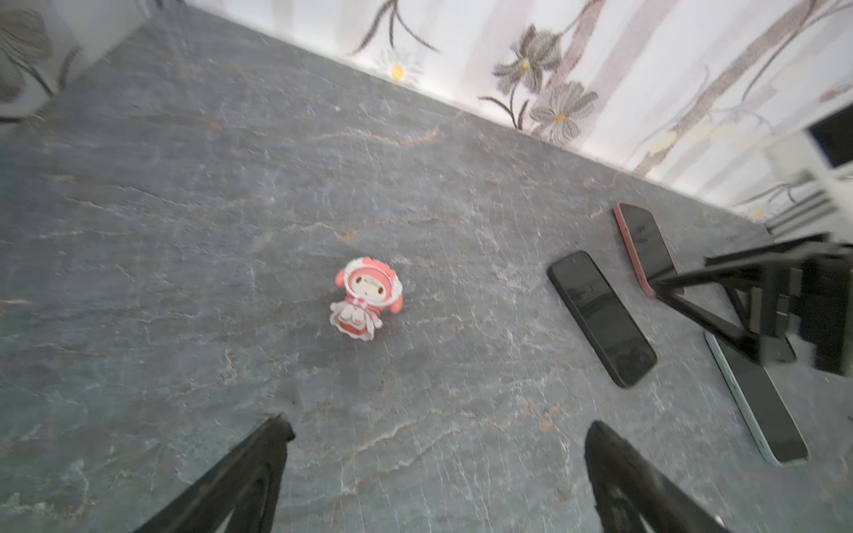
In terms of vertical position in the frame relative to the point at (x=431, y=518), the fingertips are further up.
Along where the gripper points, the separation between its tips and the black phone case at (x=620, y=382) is 0.171 m.
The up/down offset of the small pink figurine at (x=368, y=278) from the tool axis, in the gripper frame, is 0.033 m down.
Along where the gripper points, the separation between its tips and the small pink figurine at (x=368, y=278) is 0.153 m.
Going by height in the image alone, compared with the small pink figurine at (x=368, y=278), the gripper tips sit lower.
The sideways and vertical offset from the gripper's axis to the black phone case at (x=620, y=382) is 0.202 m to the right and 0.166 m down.
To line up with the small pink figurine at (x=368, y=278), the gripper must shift left.
